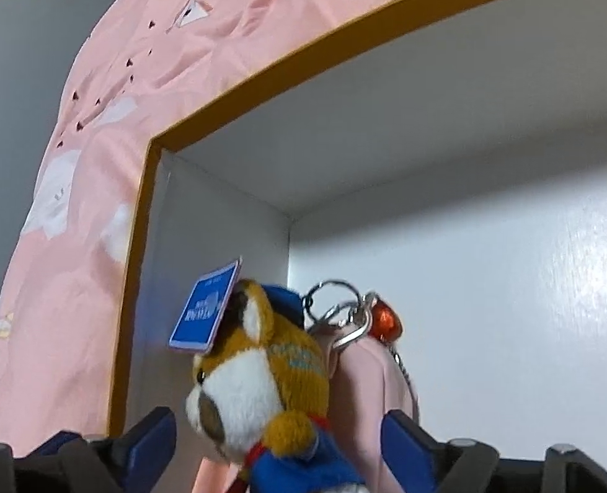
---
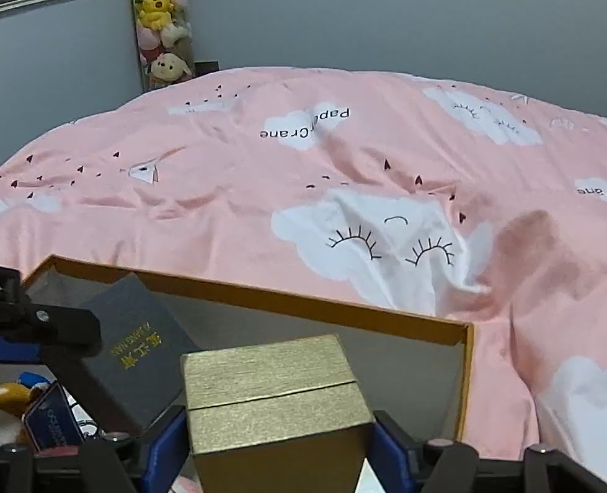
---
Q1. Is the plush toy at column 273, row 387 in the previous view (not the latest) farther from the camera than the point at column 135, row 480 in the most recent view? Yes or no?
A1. yes

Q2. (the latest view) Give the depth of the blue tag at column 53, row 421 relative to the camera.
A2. approx. 9.3 inches

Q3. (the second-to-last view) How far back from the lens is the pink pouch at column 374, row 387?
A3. approx. 8.1 inches

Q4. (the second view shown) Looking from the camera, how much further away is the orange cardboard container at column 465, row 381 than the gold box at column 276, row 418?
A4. approx. 3.0 inches

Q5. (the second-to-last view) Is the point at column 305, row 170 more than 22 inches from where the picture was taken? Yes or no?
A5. no

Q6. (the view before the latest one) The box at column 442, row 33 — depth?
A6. approx. 6.3 inches

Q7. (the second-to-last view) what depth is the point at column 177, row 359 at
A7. approx. 8.6 inches

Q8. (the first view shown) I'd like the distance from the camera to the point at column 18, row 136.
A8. approx. 51.6 inches

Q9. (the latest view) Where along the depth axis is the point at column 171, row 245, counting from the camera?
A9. approx. 18.2 inches

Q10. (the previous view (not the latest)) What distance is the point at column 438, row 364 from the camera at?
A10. approx. 8.7 inches

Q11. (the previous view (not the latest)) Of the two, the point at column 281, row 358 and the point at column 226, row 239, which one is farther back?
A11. the point at column 226, row 239

